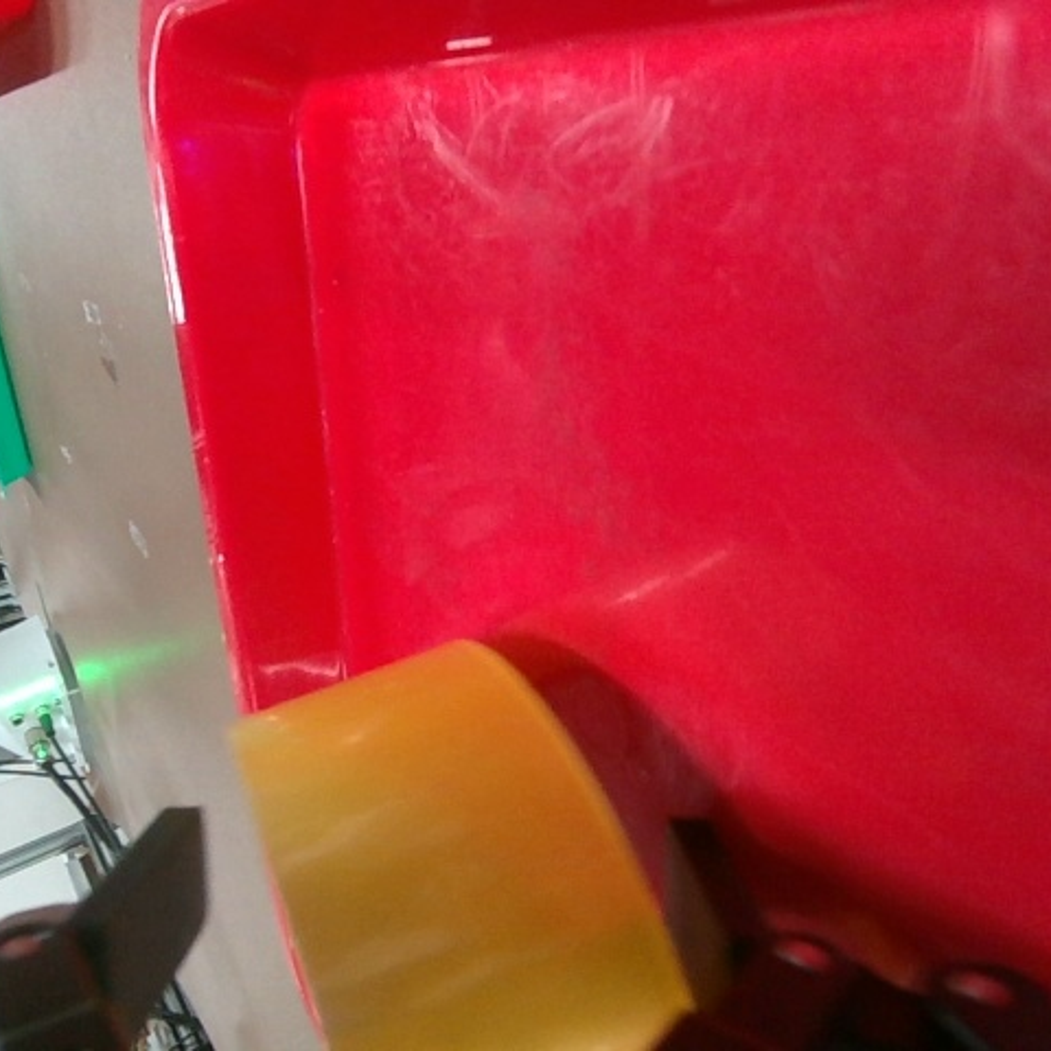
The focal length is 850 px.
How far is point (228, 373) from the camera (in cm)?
21.4
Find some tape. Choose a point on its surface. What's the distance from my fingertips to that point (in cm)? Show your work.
Where the fingertips would meet: pixel (446, 837), depth ≈ 16.4 cm
Tape: pixel (456, 857), depth ≈ 11.9 cm
Ahead = object depth − fingertip depth = 11.9 − 16.4 = -4.5 cm
Right of the fingertips ≈ 0.4 cm
Down from the fingertips ≈ -1.3 cm
Straight-line distance = √(ahead² + right² + down²) = √((-4.5)² + 0.4² + (-1.3)²) = 4.7 cm
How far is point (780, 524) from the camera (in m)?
0.115
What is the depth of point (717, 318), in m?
0.115
